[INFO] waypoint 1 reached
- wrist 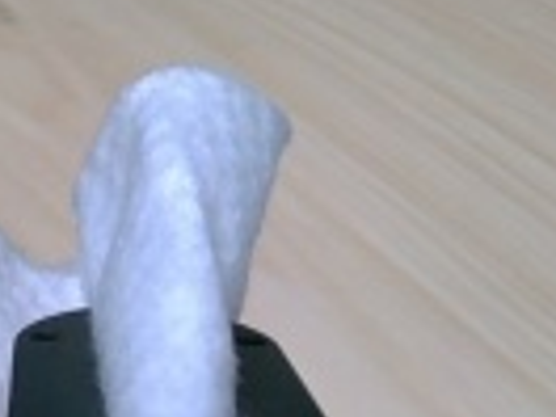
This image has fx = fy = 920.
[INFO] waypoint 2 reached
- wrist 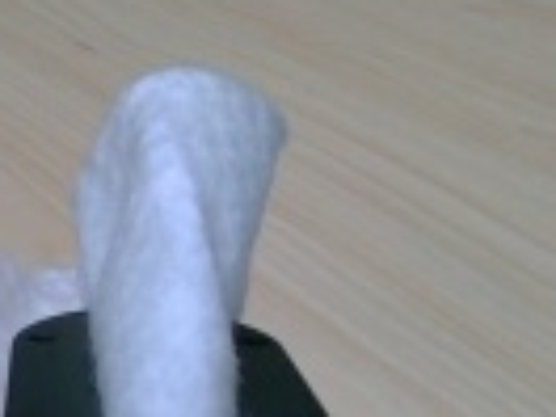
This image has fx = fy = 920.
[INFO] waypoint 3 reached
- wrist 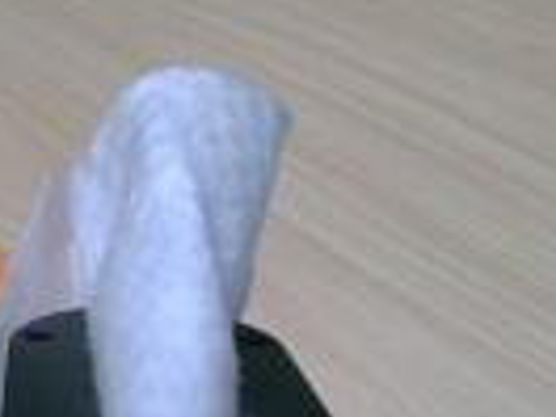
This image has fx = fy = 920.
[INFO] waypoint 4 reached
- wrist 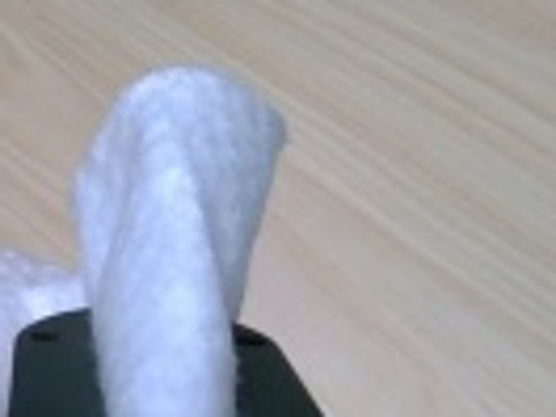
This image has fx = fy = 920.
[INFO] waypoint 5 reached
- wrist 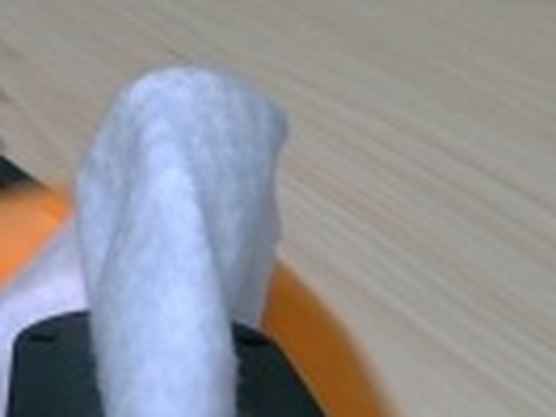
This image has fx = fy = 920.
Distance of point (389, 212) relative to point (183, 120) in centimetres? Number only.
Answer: 26.2
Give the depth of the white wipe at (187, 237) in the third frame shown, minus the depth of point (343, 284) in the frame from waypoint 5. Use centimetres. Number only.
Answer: -23.0
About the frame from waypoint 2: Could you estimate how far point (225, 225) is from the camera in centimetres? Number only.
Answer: 9.5
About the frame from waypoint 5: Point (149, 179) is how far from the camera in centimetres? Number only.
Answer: 9.2
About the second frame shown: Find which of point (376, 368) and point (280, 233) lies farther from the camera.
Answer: point (280, 233)
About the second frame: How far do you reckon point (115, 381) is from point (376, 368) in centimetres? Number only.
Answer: 19.6
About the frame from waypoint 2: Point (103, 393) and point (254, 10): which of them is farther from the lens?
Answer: point (254, 10)
